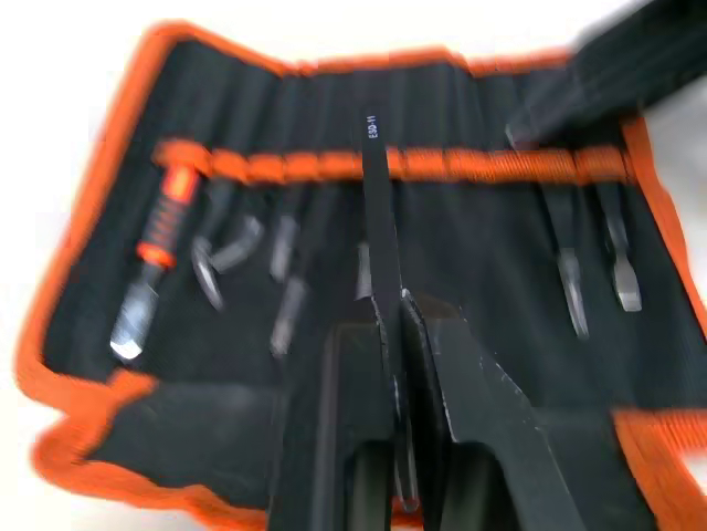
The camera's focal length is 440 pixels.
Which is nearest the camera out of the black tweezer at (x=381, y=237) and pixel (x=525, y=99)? the black tweezer at (x=381, y=237)
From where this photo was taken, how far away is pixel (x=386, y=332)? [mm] ~96 mm
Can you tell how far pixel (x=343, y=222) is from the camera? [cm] ~16.3 cm
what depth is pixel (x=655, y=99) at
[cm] ~14.7 cm
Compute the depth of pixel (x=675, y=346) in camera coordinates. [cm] ~12.6 cm
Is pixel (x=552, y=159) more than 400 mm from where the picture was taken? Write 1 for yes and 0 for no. 0
